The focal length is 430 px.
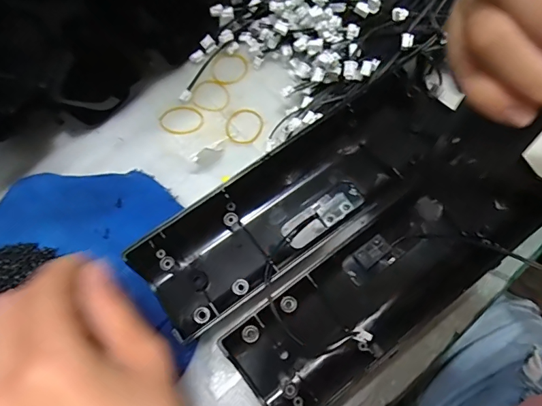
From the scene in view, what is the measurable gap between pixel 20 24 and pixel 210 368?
0.773ft

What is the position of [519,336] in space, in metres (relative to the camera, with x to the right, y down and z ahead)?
(0.261, 0.141, 0.454)

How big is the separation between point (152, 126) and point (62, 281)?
0.17 m

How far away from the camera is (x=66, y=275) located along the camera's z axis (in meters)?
0.20

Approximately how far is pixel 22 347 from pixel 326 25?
26.0 cm

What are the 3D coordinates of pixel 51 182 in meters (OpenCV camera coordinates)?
(-0.154, -0.015, 0.303)

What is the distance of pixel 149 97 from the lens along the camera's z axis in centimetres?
35.1

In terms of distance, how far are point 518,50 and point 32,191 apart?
29.8 cm

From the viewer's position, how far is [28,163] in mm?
333

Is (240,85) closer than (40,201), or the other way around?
(40,201)

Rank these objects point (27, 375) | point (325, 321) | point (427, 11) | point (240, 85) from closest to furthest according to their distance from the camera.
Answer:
1. point (27, 375)
2. point (325, 321)
3. point (427, 11)
4. point (240, 85)

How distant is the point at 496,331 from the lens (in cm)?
46.8

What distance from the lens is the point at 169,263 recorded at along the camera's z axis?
27.9 centimetres

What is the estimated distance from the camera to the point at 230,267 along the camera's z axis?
29.4 cm

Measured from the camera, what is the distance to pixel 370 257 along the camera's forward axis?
291 mm

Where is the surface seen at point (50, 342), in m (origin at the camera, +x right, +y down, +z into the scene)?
(-0.086, 0.054, 0.168)

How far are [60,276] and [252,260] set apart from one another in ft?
0.41

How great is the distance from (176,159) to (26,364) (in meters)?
0.19

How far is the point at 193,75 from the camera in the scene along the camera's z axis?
1.158ft

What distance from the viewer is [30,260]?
0.973 ft

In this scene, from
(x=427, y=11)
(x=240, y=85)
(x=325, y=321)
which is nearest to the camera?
(x=325, y=321)

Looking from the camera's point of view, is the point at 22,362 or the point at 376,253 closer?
the point at 22,362

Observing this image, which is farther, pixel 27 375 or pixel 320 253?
pixel 320 253
